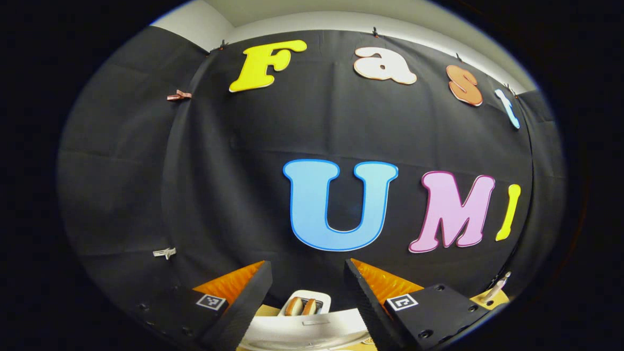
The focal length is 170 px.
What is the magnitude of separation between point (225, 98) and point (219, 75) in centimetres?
18.1

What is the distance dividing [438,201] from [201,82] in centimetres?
105.1

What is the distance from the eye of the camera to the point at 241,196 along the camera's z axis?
502 millimetres

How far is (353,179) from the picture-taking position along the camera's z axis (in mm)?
468

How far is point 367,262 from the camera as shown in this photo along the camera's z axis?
1.419ft

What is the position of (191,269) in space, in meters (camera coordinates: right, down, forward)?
(-0.477, 0.417, 0.445)

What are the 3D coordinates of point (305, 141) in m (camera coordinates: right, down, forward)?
(-0.019, -0.115, 0.497)

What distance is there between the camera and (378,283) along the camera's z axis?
3.50 inches

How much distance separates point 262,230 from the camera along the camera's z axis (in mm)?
484

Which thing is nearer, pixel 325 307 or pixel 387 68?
pixel 325 307

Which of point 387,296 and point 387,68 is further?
point 387,68

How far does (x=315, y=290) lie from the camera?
1.438ft

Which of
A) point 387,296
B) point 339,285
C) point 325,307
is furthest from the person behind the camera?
point 339,285

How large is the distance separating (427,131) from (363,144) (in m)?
0.233

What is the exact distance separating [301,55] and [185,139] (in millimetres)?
610

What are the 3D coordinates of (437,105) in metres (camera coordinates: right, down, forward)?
(0.451, -0.295, 0.438)

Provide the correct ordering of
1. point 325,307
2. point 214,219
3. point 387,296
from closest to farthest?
point 387,296 < point 325,307 < point 214,219

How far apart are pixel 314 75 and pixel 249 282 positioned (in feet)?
2.173

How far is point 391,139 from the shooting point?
1.502ft

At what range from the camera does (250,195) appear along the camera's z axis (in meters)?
0.505

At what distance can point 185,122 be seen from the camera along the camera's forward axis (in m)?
0.501

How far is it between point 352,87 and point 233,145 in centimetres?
46.1

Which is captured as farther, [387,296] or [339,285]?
[339,285]
